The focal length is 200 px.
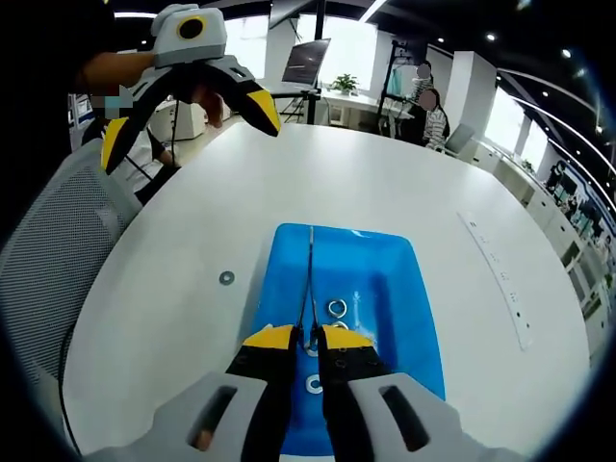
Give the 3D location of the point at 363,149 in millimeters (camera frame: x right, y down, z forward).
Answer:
(146, -232, 502)

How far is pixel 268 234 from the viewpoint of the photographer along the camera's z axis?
239mm

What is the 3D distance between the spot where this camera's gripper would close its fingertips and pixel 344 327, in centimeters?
4.7

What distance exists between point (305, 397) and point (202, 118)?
382.6 centimetres

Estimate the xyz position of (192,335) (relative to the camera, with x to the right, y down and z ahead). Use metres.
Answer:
(-0.102, 0.087, 0.140)

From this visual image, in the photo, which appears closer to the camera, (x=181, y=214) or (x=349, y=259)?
(x=349, y=259)

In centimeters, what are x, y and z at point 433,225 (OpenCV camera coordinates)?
(20.1, -1.6, 28.6)

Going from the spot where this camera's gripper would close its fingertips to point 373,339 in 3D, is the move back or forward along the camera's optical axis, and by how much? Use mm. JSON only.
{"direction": "forward", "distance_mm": 29}

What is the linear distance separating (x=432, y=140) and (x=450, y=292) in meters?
2.078

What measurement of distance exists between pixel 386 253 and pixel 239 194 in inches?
8.83

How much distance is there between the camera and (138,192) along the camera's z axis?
59.2 centimetres

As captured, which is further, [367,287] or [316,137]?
[316,137]

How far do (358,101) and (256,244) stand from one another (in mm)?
2209

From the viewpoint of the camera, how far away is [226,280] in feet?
0.611

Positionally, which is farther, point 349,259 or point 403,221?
point 403,221

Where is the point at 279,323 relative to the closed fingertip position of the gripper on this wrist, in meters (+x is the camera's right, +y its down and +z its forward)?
(-0.029, 0.013, 0.034)

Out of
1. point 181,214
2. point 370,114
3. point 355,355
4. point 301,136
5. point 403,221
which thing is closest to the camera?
point 355,355

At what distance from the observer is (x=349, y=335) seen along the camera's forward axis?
0.094 metres

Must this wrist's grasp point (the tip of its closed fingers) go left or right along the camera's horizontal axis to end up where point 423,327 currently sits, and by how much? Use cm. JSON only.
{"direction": "right", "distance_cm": 8.0}

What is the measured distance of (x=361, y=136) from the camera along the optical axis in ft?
2.008

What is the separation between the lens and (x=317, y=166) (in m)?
0.388

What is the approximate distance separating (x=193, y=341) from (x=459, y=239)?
381 mm

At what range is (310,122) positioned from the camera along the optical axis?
2.912 feet

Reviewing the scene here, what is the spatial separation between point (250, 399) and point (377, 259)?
17.3cm

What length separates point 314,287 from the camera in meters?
0.189

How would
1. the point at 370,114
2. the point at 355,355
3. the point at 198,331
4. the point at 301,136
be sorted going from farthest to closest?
the point at 370,114 → the point at 301,136 → the point at 198,331 → the point at 355,355

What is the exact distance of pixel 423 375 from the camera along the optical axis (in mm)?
101
